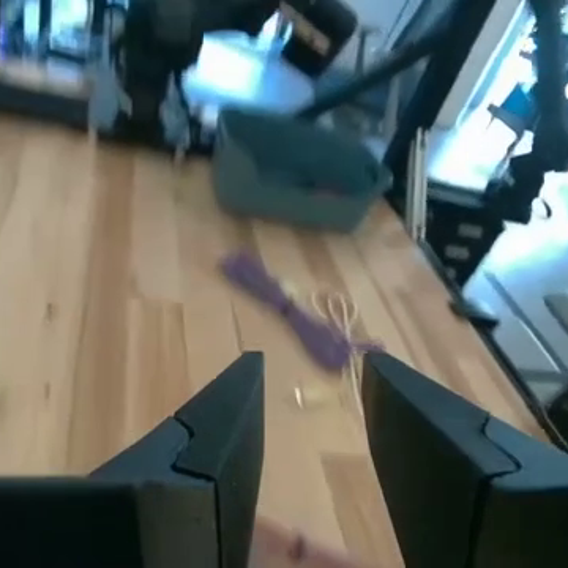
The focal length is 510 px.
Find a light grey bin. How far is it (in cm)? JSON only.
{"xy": [321, 168], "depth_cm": 68.9}
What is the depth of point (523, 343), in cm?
222.7
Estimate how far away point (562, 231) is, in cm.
357.3
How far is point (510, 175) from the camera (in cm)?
82.1
